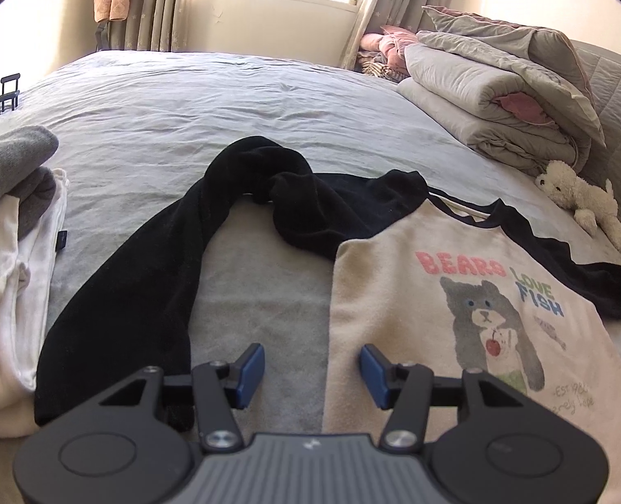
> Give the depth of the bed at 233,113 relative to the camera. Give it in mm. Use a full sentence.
The range from the camera to the bed at 233,113 is 458 mm.
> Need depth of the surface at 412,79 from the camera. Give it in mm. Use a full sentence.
Measured from the camera, the surface at 412,79 is 970 mm away.
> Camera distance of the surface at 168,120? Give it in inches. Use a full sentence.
Along the camera's viewing axis, the surface at 168,120 is 15.6 in out.
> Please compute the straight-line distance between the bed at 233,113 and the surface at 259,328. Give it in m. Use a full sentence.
distance from the bed at 233,113 to the surface at 259,328 is roughly 0.407 m
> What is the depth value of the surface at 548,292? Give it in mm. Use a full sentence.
Seen from the camera, the surface at 548,292 lies at a depth of 274 mm.
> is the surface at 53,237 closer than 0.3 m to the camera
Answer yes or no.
yes
